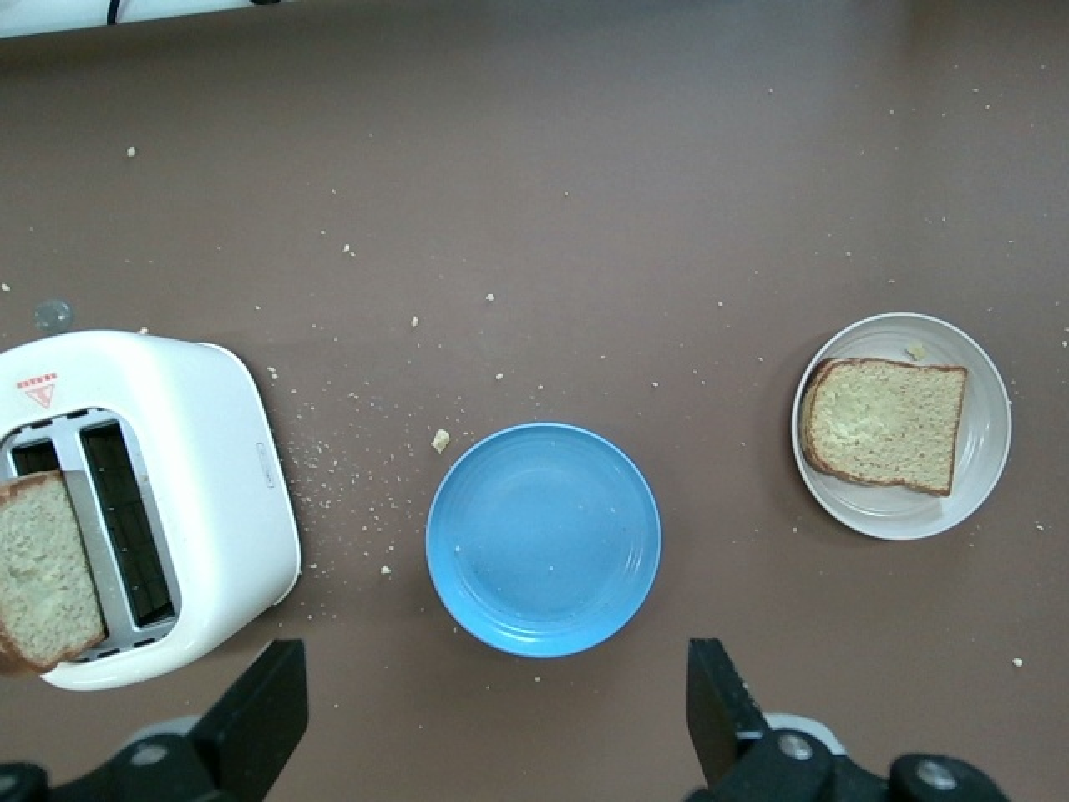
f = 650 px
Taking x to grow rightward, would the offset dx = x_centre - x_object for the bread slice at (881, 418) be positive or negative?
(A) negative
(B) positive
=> A
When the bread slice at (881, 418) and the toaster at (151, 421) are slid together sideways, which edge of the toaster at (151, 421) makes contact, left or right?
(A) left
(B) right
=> B
